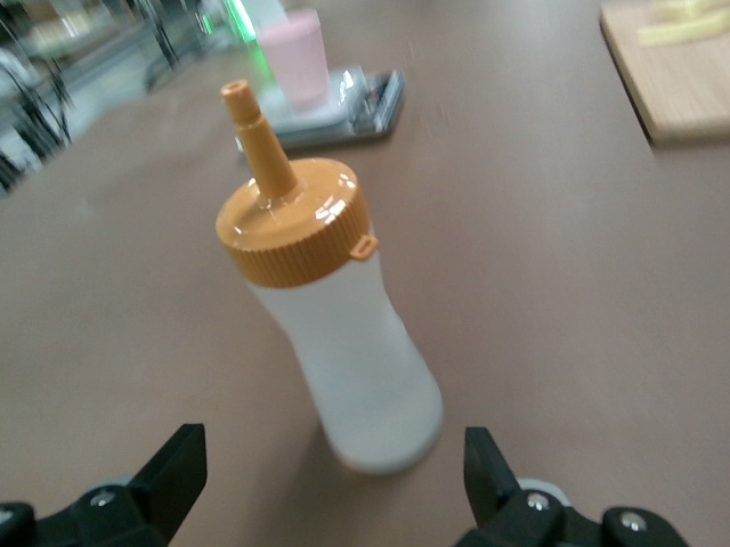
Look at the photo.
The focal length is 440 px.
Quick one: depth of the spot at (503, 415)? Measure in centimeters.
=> Approximately 24.3 centimeters
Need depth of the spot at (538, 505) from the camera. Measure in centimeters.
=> Approximately 10.1 centimeters
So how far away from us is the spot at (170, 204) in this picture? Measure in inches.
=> Approximately 20.6 inches
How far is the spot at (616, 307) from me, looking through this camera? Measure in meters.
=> Approximately 0.273 meters
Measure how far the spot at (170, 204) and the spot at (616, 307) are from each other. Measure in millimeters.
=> Approximately 474 millimeters
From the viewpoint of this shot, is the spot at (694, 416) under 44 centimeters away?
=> Yes
